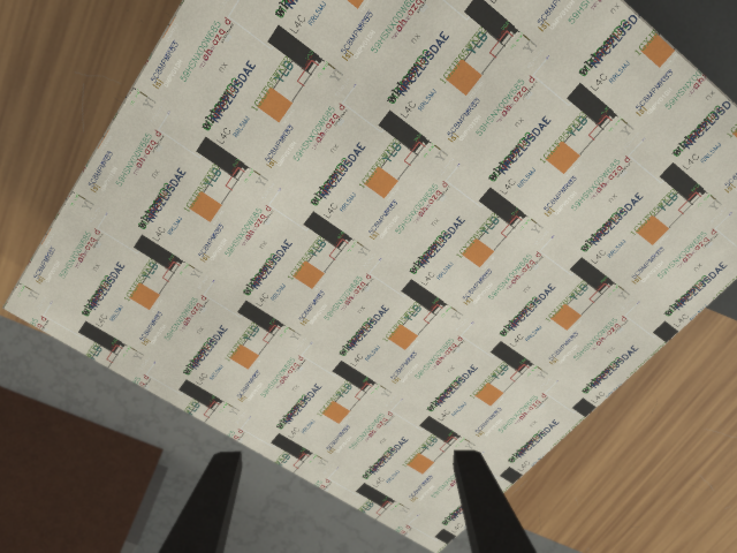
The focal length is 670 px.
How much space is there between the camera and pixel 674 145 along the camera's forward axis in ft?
0.861

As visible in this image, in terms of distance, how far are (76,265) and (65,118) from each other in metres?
0.094

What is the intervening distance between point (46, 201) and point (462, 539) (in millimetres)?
1516

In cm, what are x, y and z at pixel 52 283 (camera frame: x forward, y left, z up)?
(28.8, 13.5, -0.3)

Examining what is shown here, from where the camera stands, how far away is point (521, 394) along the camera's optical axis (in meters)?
0.312

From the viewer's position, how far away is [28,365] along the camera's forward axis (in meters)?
1.433

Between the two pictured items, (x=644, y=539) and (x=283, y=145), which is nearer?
(x=283, y=145)

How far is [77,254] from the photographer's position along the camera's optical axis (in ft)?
0.925

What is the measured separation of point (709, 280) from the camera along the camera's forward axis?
287 mm

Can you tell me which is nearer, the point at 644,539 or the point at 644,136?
the point at 644,136

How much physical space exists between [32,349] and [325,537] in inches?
31.69

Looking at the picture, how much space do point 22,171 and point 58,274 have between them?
3.66 inches

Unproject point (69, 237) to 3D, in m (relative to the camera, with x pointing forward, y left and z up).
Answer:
(0.279, 0.124, 0.016)

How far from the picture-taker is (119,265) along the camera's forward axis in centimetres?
28.4

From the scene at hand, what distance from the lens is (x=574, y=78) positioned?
0.826 ft

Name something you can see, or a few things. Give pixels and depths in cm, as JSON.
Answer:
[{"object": "box", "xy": [405, 230], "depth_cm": 27.8}]

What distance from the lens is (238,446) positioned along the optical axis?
1.524 m
